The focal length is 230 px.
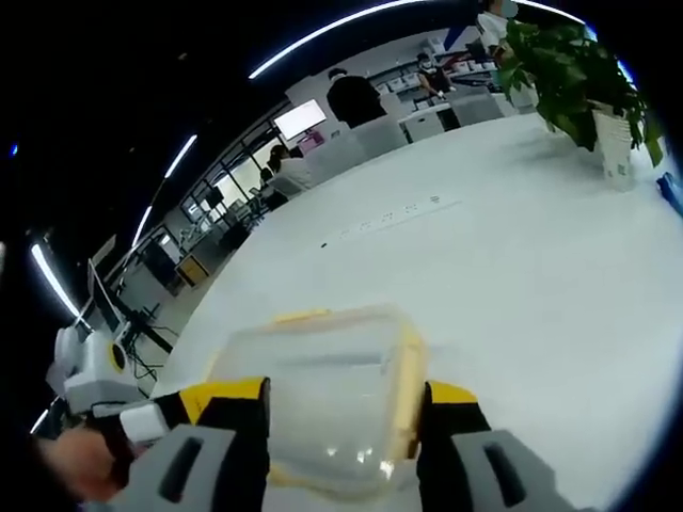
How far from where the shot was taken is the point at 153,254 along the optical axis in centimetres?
443.0

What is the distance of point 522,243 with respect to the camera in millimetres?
179

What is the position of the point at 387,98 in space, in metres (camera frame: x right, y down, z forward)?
(0.501, -1.968, 1.900)

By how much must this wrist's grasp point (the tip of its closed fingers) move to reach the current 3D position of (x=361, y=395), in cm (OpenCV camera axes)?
(0.2, 3.4, 2.2)

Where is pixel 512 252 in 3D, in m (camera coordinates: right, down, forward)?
(0.173, -0.023, 0.181)

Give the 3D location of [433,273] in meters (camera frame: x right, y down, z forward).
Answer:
(0.095, -0.001, 0.222)

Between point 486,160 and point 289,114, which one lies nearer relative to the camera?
point 486,160

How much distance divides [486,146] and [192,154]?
556.3 cm

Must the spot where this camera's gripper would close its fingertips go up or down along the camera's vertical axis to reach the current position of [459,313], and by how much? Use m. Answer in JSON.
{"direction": "up", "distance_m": 0.023}

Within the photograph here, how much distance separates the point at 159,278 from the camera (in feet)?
15.12

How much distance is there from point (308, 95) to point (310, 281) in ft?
16.11

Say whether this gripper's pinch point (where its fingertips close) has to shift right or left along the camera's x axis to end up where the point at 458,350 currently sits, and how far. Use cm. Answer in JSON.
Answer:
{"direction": "right", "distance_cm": 7.8}

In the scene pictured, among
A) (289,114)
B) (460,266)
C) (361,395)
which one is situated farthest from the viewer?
(289,114)

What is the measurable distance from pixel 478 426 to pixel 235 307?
458 mm

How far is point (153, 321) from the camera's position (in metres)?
4.38

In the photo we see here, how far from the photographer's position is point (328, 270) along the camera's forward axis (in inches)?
13.28

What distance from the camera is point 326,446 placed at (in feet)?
0.42

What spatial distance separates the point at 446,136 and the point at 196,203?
603.5 centimetres

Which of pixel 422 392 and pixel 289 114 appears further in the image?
pixel 289 114

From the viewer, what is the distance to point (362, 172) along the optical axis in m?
0.74

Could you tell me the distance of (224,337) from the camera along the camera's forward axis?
35.8cm

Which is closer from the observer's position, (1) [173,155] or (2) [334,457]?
(2) [334,457]

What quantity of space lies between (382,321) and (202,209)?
6188mm

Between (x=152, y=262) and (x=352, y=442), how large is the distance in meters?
6.71

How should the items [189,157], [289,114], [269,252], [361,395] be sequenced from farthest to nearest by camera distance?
[189,157], [289,114], [269,252], [361,395]

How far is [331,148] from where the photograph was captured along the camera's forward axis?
2.791 feet

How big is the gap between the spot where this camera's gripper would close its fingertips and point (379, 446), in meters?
0.06
